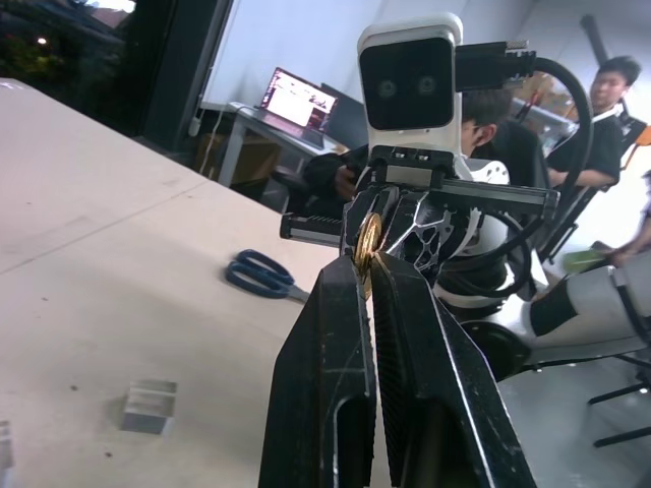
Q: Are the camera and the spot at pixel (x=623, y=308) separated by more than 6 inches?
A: Yes.
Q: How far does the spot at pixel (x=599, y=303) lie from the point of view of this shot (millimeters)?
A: 292 millimeters.
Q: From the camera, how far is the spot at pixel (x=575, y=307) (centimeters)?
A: 30.1 centimeters.
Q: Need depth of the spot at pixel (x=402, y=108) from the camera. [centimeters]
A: 17.4 centimeters.
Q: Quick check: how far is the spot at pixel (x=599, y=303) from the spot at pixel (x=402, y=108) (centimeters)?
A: 23.0 centimeters.
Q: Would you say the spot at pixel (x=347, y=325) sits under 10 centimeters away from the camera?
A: Yes.
